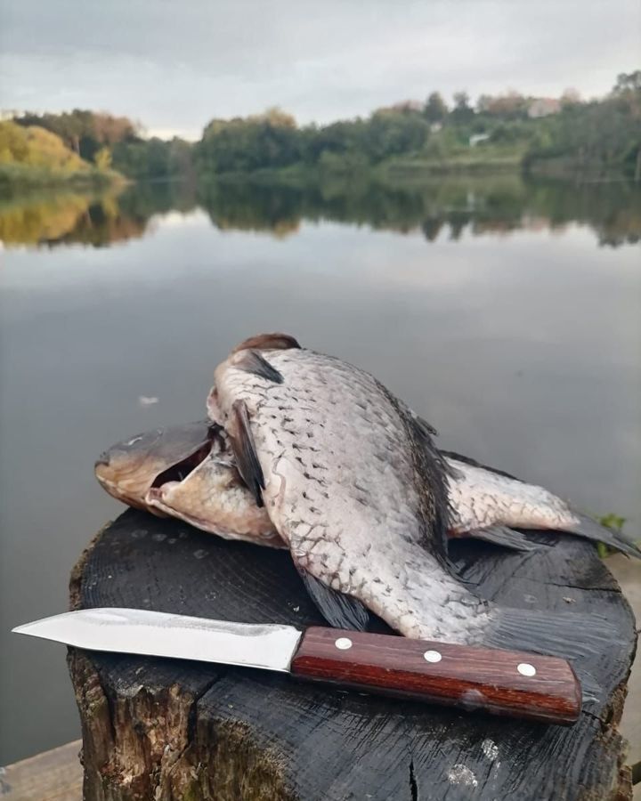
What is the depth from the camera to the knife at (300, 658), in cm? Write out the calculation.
Edge pixels: (28, 622), (583, 705)
Actual size across the line of sight ≈ 25.2 cm
Size in the image = sqrt((583 - 28)^2 + (705 - 622)^2) = 561 px
Focal length ≈ 660 px
Depth = focal length * actual size / size in the image = 660 * 25.2 / 561 = 29.6 cm
